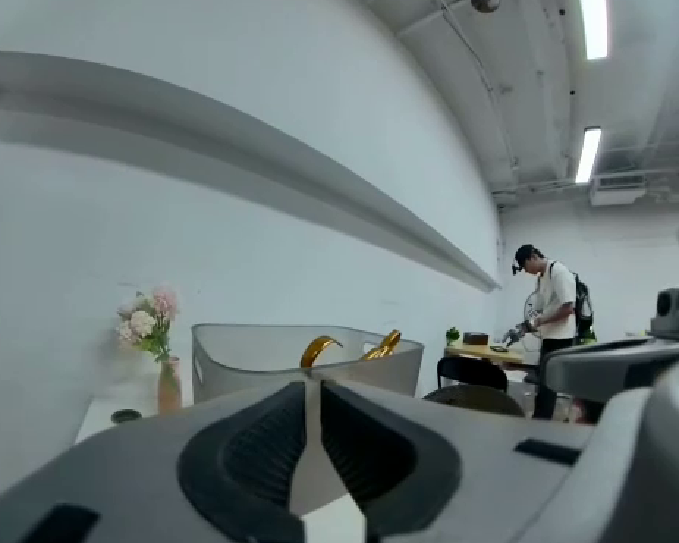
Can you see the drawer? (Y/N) N.
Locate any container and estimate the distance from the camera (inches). <255, 361>, 15.9 inches
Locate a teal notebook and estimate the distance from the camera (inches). Not in the image.
